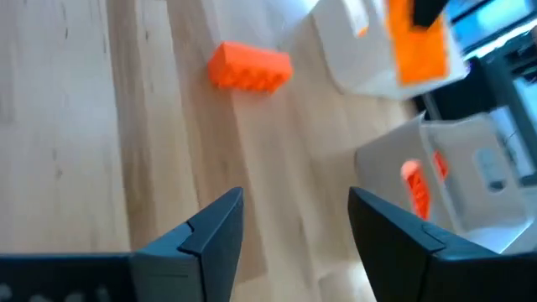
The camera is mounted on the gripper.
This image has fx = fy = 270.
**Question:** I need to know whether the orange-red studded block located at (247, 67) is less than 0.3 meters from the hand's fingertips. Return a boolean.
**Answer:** true

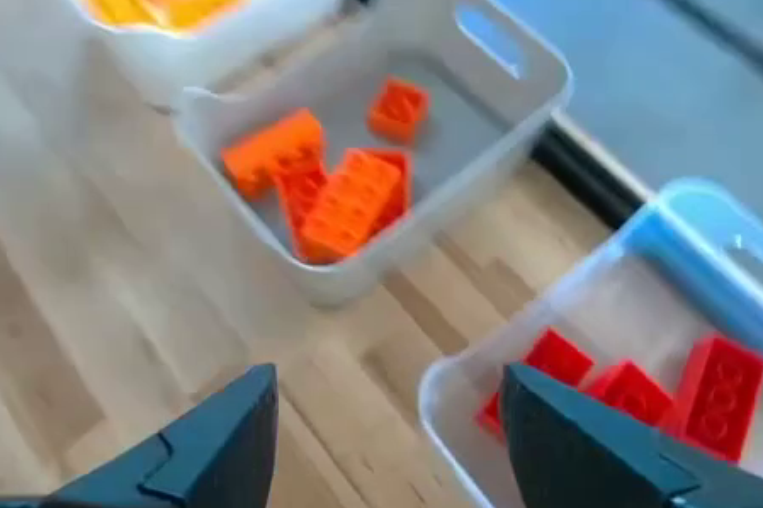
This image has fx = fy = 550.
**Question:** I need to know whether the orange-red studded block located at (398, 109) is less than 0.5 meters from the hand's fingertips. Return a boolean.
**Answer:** true

